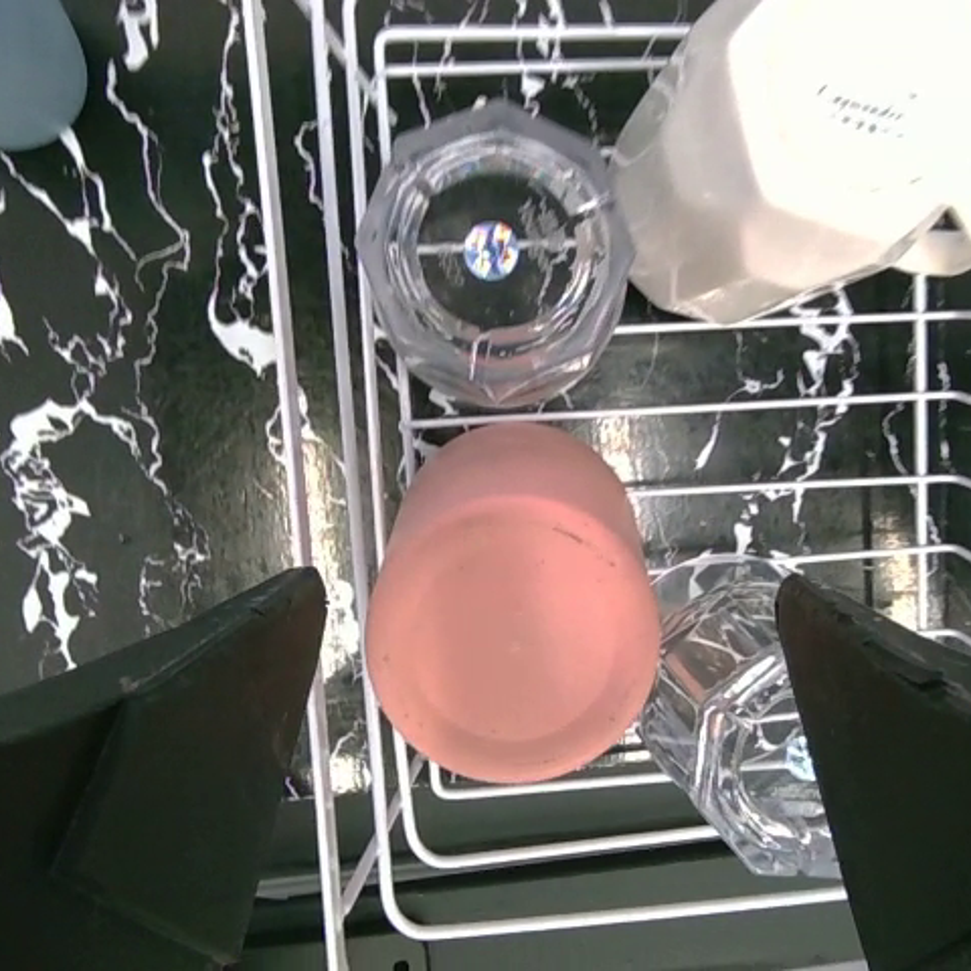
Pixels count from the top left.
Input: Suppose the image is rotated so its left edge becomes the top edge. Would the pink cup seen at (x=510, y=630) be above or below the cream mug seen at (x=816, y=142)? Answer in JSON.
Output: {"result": "above"}
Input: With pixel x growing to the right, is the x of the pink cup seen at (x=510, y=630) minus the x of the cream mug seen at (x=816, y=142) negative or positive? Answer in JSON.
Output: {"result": "negative"}
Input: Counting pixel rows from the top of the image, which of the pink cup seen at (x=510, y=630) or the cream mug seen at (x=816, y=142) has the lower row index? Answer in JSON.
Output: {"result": "the cream mug"}
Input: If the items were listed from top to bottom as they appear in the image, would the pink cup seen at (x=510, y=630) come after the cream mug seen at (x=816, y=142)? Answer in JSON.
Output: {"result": "yes"}
